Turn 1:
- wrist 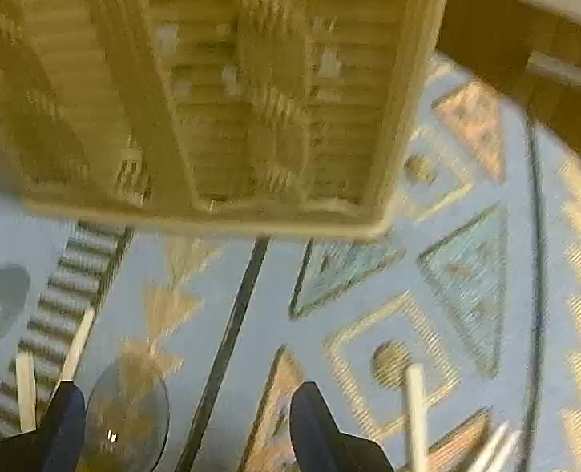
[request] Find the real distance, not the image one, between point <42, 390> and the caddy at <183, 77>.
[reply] 5.4 in.
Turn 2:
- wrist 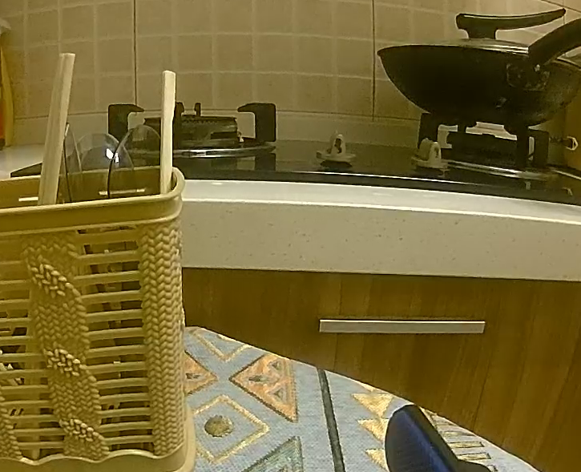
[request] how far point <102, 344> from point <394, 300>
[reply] 9.7 in.
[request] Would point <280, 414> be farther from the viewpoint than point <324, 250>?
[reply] No.
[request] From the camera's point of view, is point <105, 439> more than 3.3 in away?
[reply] Yes.
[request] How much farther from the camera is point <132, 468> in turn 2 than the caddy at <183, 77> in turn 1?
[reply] 2.6 in.
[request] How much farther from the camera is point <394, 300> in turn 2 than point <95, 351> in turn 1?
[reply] 7.4 in.
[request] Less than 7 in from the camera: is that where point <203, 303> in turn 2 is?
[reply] No.
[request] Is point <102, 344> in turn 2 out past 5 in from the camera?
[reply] Yes.
